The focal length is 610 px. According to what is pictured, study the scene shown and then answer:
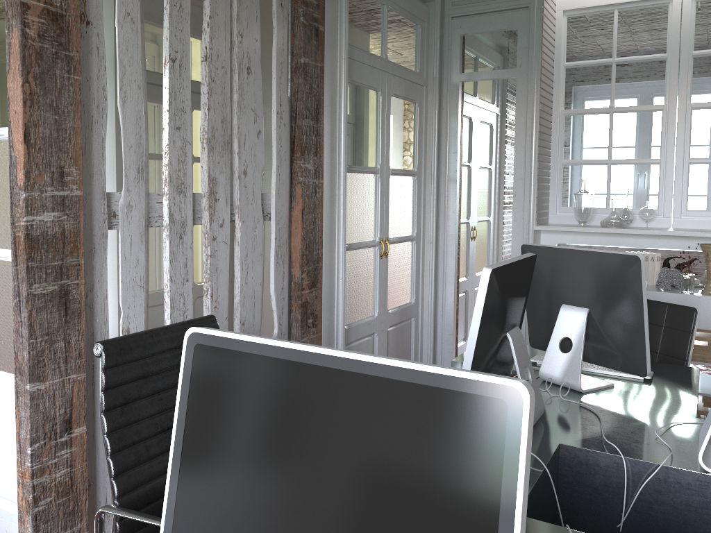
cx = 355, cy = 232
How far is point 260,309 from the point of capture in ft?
8.52

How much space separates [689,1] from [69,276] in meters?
3.68

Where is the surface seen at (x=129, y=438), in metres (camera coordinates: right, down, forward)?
(-0.57, 0.52, 1.56)

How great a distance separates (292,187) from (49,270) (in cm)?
124

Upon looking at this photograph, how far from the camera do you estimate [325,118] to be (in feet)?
9.48

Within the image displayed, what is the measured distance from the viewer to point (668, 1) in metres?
3.71

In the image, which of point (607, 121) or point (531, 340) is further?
point (607, 121)

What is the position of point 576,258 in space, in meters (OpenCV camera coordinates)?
(0.77, 0.09, 2.15)

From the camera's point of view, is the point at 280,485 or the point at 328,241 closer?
the point at 280,485

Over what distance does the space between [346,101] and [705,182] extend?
88.9 inches

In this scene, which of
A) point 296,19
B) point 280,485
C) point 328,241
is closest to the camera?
point 280,485

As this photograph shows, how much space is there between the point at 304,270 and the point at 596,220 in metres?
2.14

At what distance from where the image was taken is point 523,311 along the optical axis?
1.91 m

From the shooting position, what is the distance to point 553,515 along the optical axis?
164 cm

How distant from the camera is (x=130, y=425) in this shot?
1.57 metres

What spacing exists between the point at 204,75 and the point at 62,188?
0.75 meters

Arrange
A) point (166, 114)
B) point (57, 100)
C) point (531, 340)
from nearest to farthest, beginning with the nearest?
point (57, 100) → point (166, 114) → point (531, 340)

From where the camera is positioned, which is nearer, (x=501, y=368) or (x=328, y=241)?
(x=501, y=368)

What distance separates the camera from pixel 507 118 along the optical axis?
540 cm

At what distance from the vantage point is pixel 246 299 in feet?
8.25

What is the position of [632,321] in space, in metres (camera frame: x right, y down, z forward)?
(0.91, 0.29, 2.02)

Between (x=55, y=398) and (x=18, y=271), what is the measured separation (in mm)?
380

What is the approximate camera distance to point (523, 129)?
151 inches
